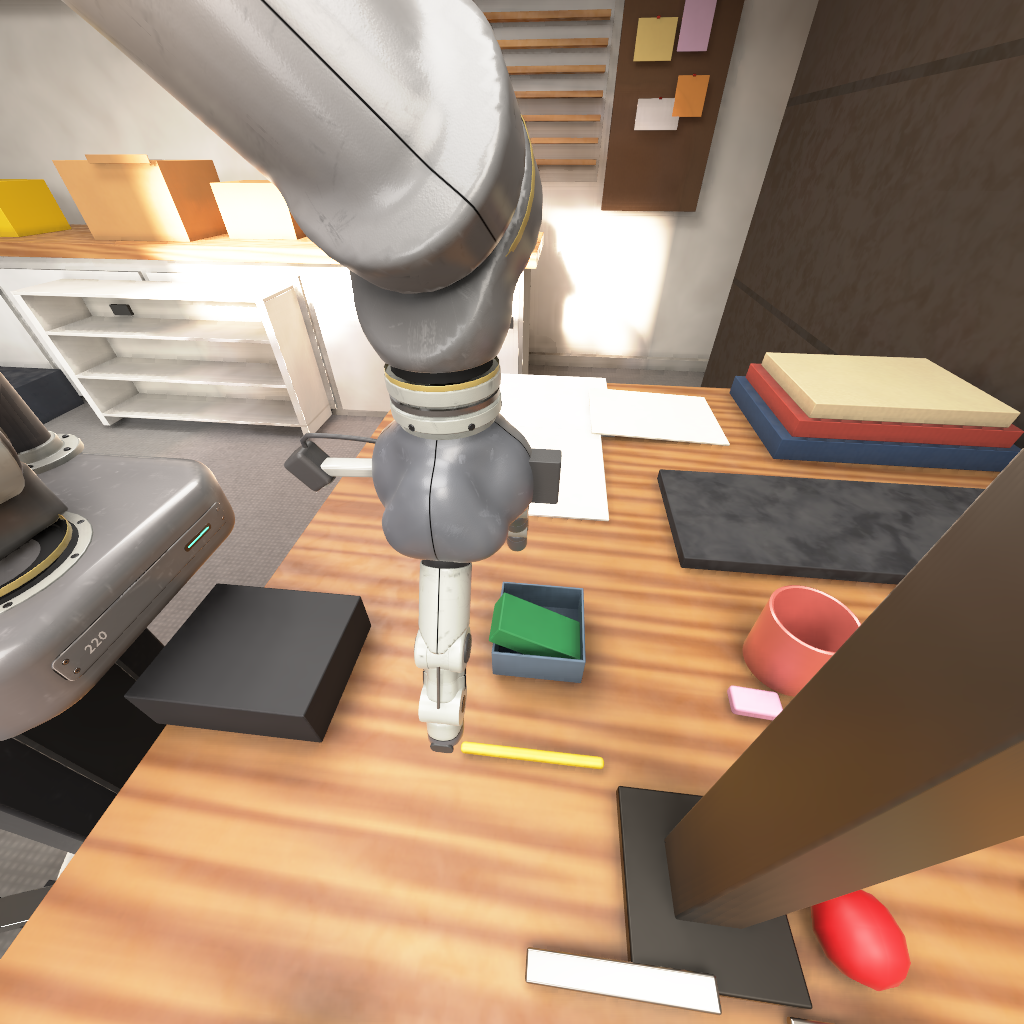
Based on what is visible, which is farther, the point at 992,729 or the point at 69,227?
the point at 69,227

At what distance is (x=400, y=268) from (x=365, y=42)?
0.188 feet

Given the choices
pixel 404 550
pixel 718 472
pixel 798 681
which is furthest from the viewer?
pixel 718 472

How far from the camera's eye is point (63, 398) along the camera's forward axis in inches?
99.95

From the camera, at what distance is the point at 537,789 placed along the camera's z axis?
0.39 metres

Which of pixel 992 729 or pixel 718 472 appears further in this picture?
pixel 718 472

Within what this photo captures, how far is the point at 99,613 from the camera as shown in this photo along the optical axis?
0.35m

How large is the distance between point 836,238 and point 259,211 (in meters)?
2.41

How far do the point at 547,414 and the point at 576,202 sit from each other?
230.4 cm

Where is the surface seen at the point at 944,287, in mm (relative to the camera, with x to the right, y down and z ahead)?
(991, -514, 962)

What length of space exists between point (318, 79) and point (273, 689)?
0.44 meters

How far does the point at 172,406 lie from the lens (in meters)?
2.42

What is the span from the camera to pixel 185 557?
42.6 centimetres

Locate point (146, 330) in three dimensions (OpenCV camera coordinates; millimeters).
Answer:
(-1813, -900, 2083)

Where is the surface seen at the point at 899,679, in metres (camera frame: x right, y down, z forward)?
(0.125, 0.054, 0.136)

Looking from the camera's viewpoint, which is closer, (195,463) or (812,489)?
(195,463)

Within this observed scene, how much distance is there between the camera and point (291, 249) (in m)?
1.89

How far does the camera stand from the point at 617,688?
467 millimetres

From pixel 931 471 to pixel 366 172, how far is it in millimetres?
1058

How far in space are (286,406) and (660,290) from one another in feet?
8.10

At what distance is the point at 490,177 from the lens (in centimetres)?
13.3

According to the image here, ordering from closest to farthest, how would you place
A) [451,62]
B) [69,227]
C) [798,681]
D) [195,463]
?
1. [451,62]
2. [798,681]
3. [195,463]
4. [69,227]

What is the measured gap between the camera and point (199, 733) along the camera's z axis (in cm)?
43.0
